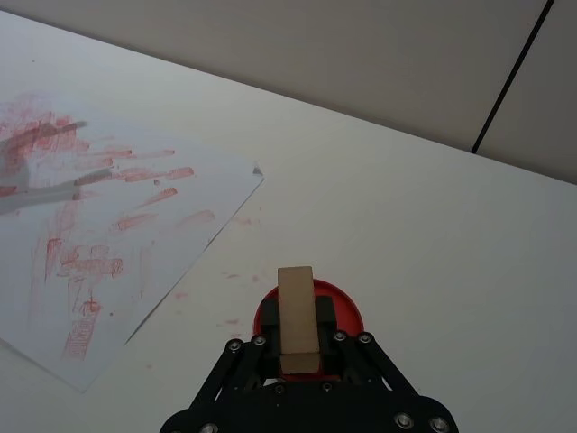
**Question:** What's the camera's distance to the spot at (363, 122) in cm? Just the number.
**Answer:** 35.5

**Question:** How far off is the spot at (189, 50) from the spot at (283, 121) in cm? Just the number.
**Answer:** 17.0

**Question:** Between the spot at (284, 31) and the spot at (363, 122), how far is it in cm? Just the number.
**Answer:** 12.3

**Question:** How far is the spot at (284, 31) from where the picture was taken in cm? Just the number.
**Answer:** 35.7

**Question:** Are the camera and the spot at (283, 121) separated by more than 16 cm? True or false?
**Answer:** True

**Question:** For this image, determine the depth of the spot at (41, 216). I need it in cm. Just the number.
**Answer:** 27.8

